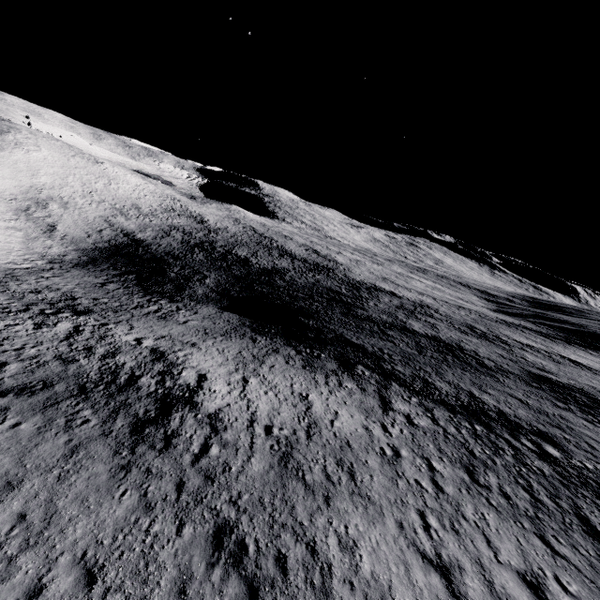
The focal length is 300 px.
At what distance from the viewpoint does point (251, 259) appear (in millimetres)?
72938

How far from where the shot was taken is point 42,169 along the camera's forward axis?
71.5 m

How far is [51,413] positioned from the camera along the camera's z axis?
12.5 meters

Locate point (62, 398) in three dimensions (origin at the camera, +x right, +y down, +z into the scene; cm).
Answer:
(-1089, 453, 1374)

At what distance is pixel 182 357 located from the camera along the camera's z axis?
21875 millimetres

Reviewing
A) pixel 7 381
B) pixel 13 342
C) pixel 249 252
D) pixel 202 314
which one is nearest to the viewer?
pixel 7 381

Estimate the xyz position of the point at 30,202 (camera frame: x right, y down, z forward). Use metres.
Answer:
(-54.95, -19.97, 61.16)

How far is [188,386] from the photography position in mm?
17562

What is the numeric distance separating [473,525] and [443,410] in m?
10.2

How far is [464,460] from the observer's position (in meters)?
15.8

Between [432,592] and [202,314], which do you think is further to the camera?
[202,314]

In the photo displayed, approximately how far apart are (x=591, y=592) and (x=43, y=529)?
17110mm

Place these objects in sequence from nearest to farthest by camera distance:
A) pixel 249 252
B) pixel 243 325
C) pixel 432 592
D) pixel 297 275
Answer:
pixel 432 592
pixel 243 325
pixel 297 275
pixel 249 252

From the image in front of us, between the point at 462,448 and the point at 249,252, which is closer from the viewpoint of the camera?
the point at 462,448

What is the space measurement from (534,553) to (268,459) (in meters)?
10.4

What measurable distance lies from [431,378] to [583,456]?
10.5 meters

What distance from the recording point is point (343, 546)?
9.54 meters

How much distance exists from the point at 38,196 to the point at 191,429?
7680 cm

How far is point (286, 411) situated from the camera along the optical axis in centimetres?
1698

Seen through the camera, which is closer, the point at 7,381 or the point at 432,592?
the point at 432,592

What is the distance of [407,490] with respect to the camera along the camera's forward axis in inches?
500

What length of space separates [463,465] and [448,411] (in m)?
6.27

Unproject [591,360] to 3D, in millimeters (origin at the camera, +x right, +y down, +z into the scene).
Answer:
(46969, 9757, 48406)
